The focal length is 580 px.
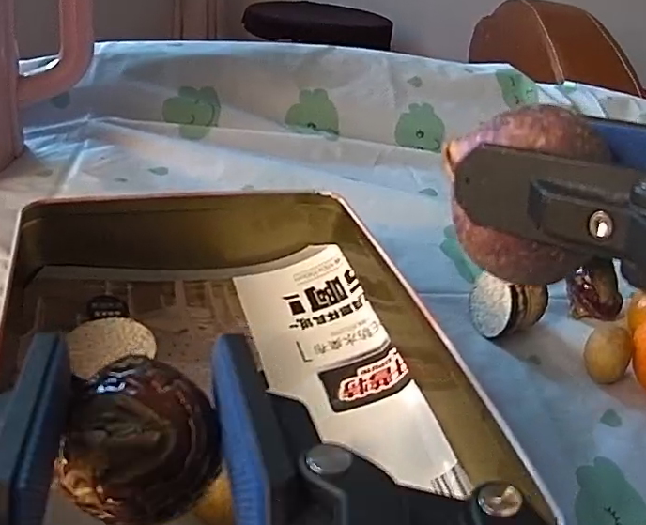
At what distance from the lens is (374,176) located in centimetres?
41.3

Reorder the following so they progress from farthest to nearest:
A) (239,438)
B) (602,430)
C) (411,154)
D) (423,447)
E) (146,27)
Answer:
1. (146,27)
2. (411,154)
3. (602,430)
4. (423,447)
5. (239,438)

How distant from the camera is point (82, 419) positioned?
4.01 inches

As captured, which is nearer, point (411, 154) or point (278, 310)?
point (278, 310)

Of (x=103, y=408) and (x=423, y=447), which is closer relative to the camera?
(x=103, y=408)

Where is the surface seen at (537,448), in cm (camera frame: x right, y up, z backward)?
(9.3, -7.6, -21.9)

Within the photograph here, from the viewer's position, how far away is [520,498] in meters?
0.080

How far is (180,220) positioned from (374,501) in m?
0.203

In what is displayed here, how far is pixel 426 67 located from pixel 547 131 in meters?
0.392

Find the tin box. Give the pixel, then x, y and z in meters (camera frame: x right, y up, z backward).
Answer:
[203,211], at (-0.055, 0.023, -0.261)

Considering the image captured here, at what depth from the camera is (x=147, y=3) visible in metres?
1.980

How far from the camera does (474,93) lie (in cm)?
49.1

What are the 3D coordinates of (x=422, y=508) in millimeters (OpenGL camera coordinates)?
(18, -37, -83)

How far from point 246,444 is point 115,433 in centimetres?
3.0

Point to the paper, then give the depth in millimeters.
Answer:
[334,343], 248 millimeters

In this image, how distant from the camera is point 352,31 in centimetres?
199.7

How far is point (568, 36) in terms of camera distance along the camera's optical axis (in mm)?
1397

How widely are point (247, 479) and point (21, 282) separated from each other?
0.564ft

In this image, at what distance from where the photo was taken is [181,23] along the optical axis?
2247 mm
